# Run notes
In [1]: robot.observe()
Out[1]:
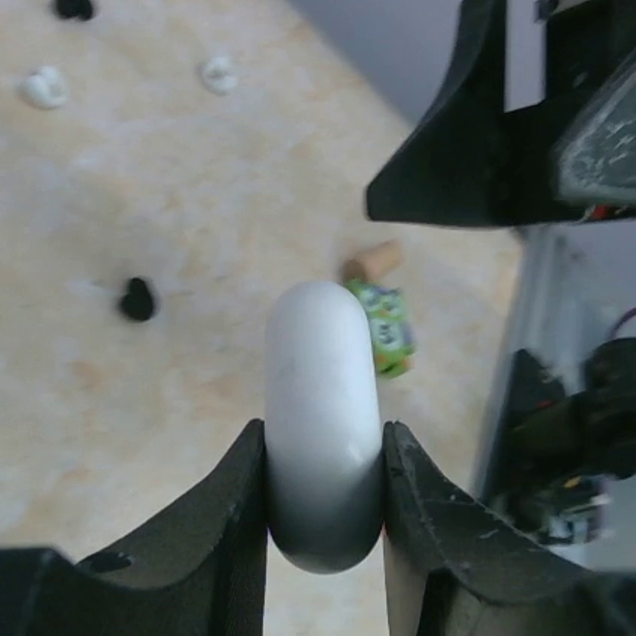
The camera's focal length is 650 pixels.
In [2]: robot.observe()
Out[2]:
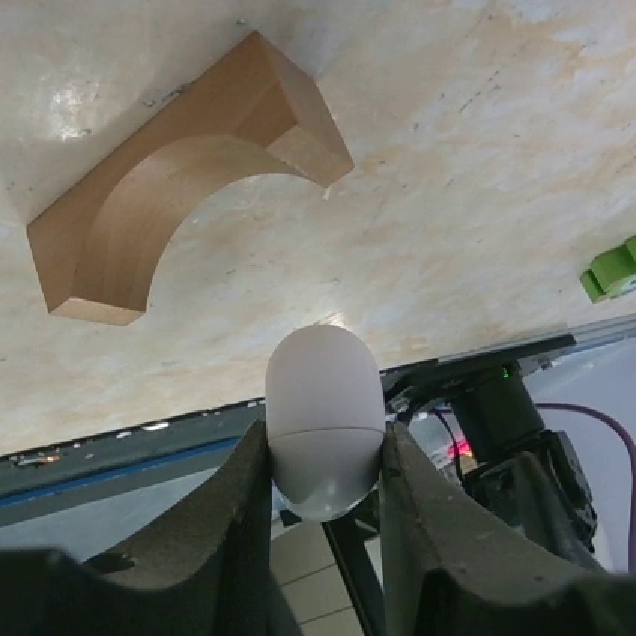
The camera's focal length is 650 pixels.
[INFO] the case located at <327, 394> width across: 2.4 centimeters
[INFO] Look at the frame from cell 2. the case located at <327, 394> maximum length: 4.0 centimeters
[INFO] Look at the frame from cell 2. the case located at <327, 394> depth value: 12.8 centimeters
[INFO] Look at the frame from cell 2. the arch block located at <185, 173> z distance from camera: 15.0 centimeters
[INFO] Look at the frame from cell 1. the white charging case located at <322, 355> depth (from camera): 13.2 centimeters
